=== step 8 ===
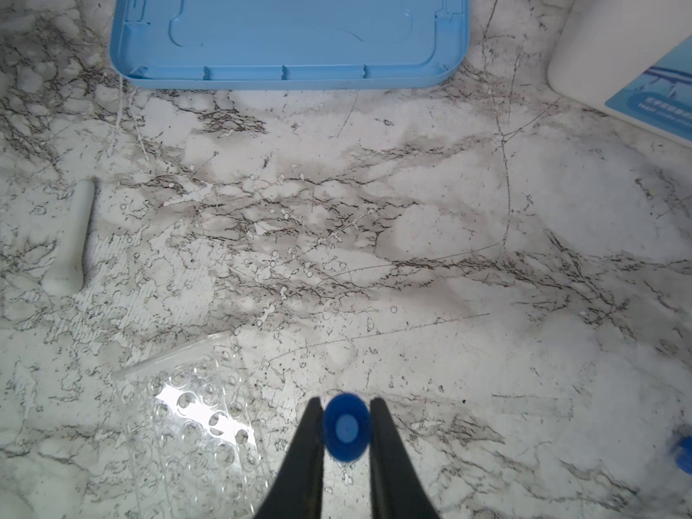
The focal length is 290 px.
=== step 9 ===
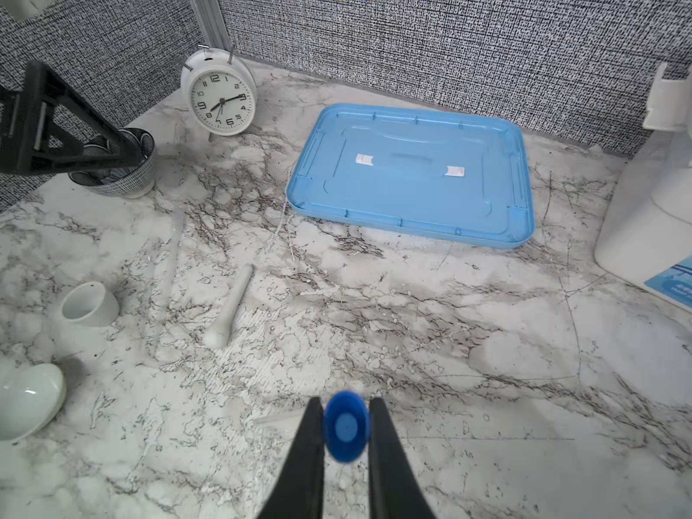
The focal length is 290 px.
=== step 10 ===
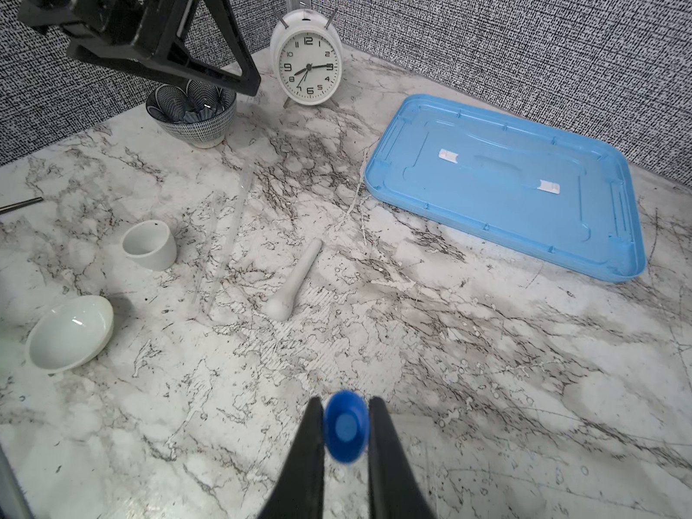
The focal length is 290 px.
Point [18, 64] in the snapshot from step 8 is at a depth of 30 cm.
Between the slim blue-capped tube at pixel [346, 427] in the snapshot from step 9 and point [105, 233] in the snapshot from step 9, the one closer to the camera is the slim blue-capped tube at pixel [346, 427] in the snapshot from step 9.
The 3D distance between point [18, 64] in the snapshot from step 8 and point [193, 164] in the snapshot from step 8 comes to 23 cm.
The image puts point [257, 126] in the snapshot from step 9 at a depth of 52 cm.
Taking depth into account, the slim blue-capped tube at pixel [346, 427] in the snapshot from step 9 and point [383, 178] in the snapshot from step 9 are 38 cm apart.
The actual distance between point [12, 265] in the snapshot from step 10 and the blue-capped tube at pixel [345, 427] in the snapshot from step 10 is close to 42 cm.
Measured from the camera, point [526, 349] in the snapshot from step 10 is 28 cm away.
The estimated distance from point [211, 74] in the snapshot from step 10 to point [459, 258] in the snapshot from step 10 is 29 cm.
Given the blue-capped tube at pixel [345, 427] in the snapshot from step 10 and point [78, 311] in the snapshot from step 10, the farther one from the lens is point [78, 311] in the snapshot from step 10.
